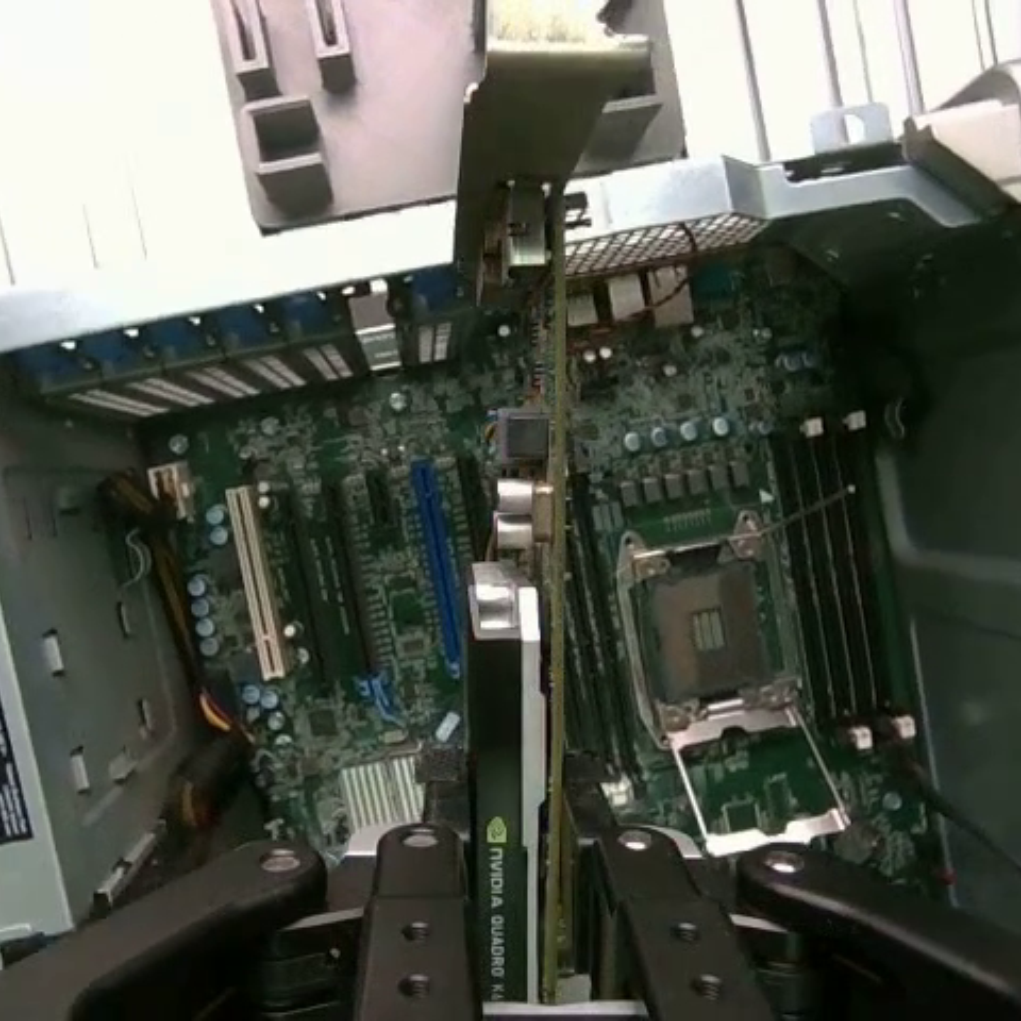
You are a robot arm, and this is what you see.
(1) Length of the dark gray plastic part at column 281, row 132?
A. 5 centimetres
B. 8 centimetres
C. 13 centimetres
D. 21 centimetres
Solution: A
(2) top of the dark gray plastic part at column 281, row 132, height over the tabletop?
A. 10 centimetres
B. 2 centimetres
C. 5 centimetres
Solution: C
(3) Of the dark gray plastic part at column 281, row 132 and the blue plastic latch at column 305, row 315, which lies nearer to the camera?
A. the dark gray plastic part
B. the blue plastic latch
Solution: B
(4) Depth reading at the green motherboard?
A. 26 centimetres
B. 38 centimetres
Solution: B
